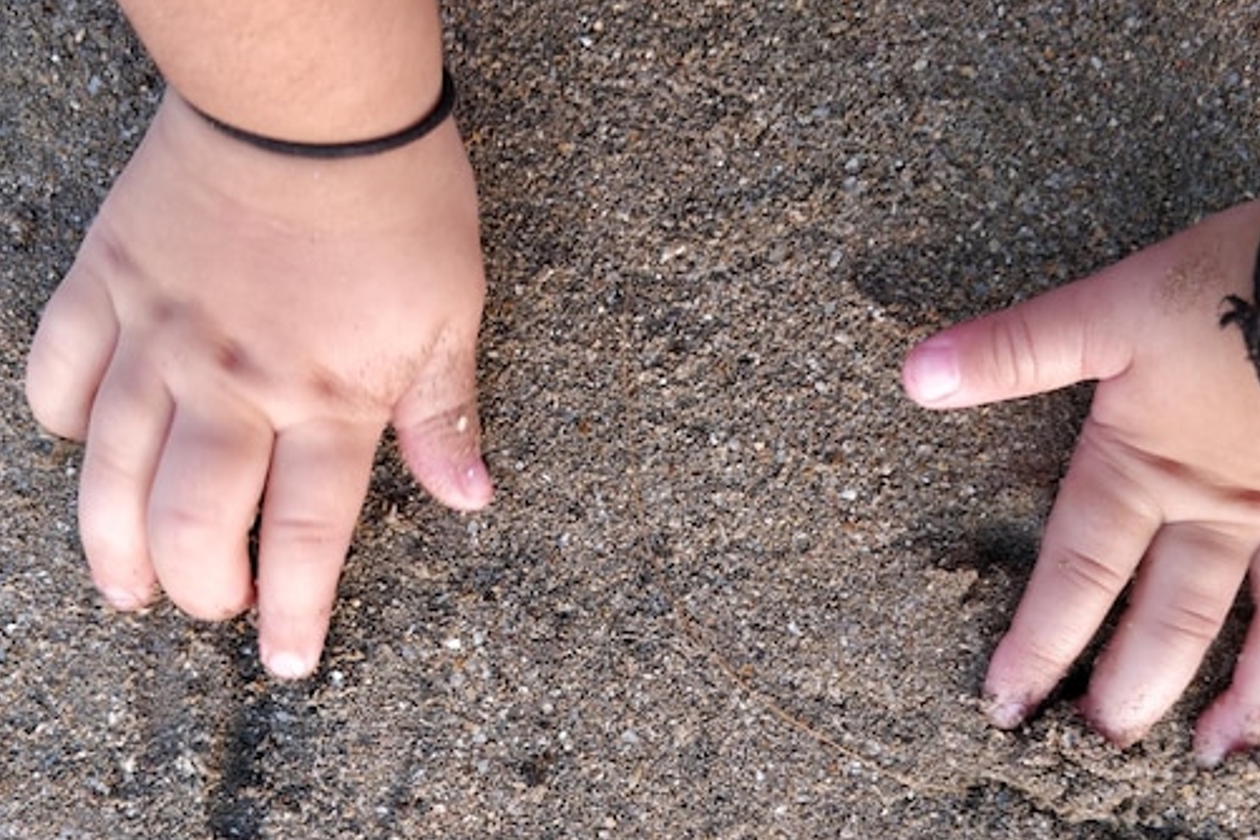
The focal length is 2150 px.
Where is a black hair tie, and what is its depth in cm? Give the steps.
Pixel: (345, 147)
Edge pixels: (210, 124), (451, 114)
Size in the image = sqrt((451 - 210)**2 + (124 - 114)**2) = 241 px
True size ~ 4.1 cm
Depth = focal length * true size / size in the image = 2150 * 4.1 / 241 = 36.6 cm
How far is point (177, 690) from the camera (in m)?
0.39
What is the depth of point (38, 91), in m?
0.39
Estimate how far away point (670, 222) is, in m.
0.39
